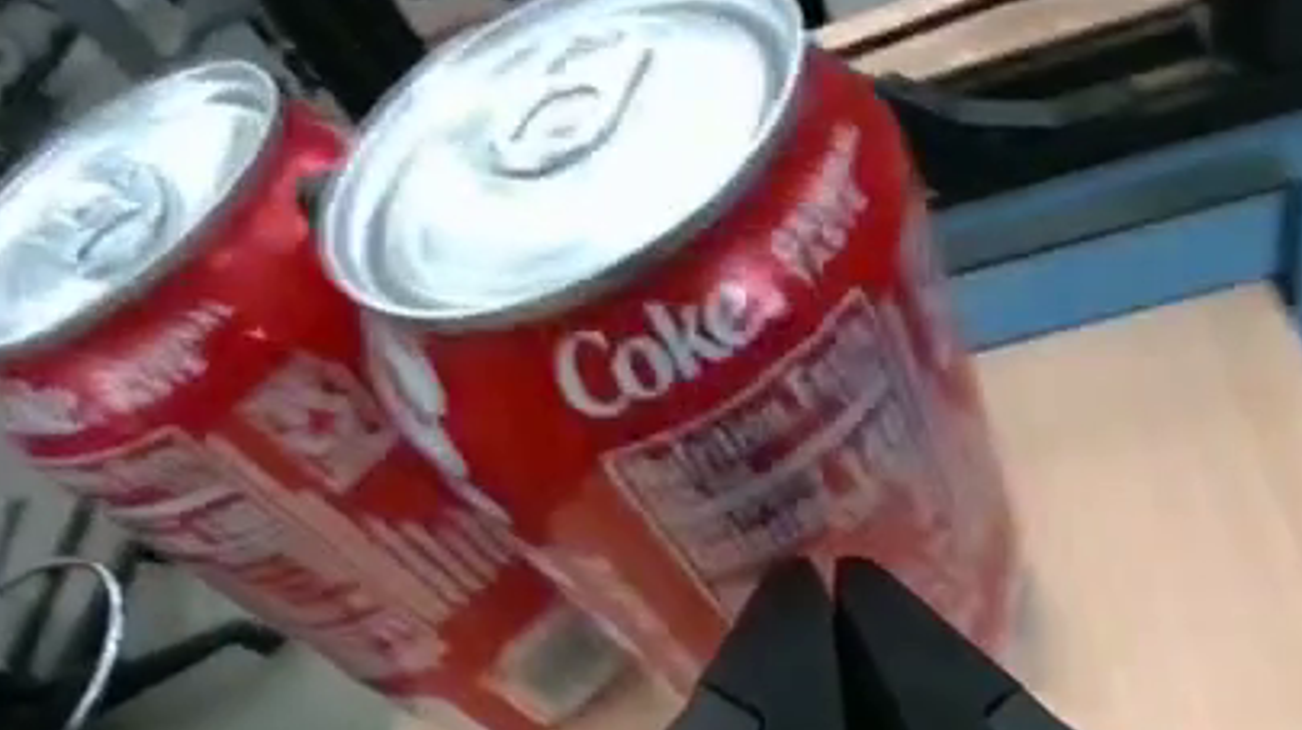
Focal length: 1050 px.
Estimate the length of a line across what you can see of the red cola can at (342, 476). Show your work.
True size ≈ 12.2 cm
Endpoints: (48, 139), (555, 721)
Size in the image = √((555 - 48)² + (721 - 139)²) = 772 px
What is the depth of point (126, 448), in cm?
12.5
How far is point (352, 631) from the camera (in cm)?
16.2
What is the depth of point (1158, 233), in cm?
19.7
